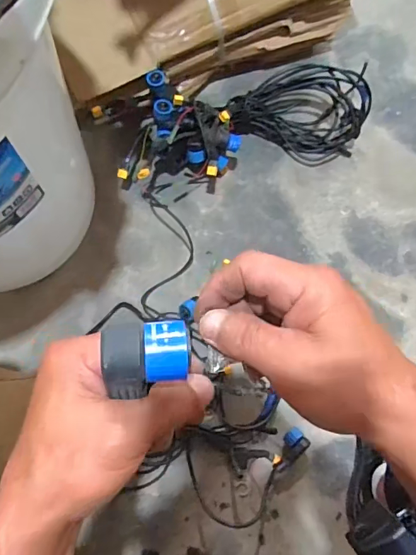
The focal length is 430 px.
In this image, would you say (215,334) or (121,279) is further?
(121,279)

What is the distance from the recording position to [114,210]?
79.2 centimetres

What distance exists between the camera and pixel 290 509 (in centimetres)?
69.2

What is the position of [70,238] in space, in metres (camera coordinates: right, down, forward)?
(-0.239, -0.067, 0.752)

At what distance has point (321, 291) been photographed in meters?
0.220

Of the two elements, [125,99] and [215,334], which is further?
[125,99]

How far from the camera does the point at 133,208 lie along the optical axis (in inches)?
31.31

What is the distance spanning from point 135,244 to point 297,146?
35.5 centimetres

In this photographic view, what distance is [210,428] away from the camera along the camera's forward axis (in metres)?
0.697

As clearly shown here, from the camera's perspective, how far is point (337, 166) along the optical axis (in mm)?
828

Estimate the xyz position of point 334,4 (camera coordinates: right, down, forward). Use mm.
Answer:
(238, -514, 815)

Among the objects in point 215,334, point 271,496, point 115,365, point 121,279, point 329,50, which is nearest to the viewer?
point 115,365

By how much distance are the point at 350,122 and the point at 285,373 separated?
704 millimetres

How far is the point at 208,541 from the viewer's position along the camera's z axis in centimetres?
68.1

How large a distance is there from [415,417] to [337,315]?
6.2 cm

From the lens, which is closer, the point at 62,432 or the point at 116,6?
the point at 62,432

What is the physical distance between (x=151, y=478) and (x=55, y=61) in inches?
24.16

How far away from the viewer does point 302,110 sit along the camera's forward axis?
2.745 feet

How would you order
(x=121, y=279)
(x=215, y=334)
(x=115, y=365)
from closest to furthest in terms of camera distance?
1. (x=115, y=365)
2. (x=215, y=334)
3. (x=121, y=279)

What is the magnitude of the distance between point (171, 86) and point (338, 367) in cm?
70.2

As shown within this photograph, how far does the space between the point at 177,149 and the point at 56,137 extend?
0.251 meters

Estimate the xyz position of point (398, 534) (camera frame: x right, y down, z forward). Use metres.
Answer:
(0.099, 0.133, 0.225)

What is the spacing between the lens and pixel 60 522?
0.670 ft
